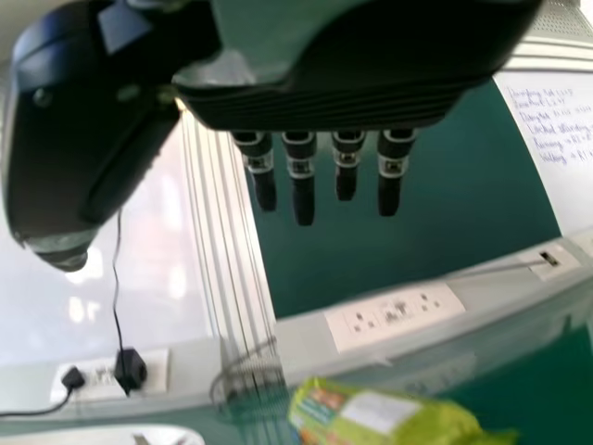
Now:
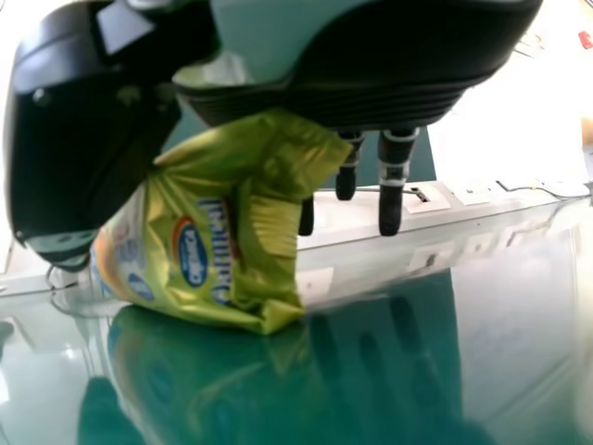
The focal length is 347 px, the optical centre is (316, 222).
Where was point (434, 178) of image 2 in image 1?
[558, 234]
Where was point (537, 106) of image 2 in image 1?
out of view
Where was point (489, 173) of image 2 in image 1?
out of view
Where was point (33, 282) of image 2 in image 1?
[196, 398]
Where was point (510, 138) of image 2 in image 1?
out of view
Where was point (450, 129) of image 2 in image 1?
[565, 178]
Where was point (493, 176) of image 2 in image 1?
out of view
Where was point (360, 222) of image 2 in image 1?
[497, 301]
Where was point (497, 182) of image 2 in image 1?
out of view
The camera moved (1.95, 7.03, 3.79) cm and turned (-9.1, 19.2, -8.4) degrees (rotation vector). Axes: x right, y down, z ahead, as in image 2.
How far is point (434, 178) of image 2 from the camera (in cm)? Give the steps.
Match in image 1: (558, 234)
Lens distortion: too large to triangulate
Estimated depth ≈ 76.1 cm
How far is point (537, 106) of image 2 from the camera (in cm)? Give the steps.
Match in image 1: out of view, so can't triangulate
Estimated depth ≈ 99.5 cm
